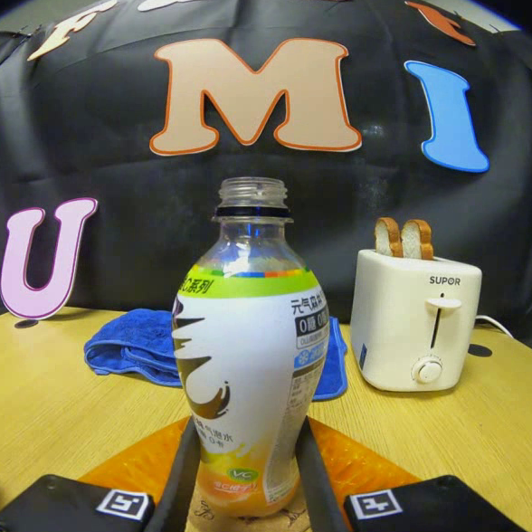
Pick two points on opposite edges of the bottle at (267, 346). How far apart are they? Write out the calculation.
Physical size ~ 5.5 cm
Edges: (175, 346), (326, 346)
Size in pixels = 326 - 175 = 151 px
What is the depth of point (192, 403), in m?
0.110
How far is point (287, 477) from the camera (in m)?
0.125
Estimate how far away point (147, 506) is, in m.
0.062
